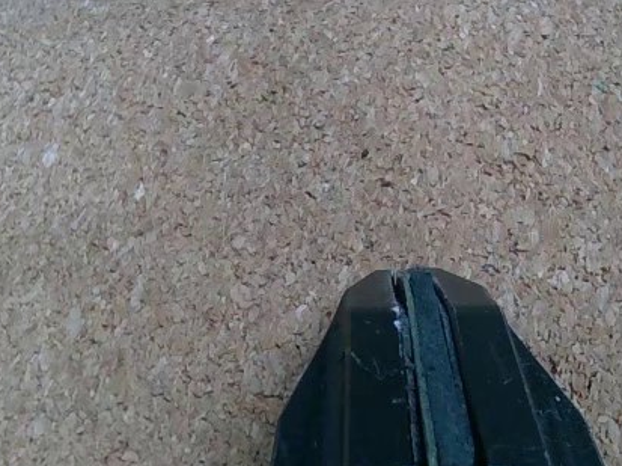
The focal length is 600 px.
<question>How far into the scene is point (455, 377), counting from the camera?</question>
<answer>66 millimeters</answer>
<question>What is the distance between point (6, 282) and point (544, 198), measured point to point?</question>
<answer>108 millimeters</answer>
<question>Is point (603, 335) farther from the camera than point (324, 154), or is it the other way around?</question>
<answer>point (324, 154)</answer>
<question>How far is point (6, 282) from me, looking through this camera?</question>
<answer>124 millimeters</answer>
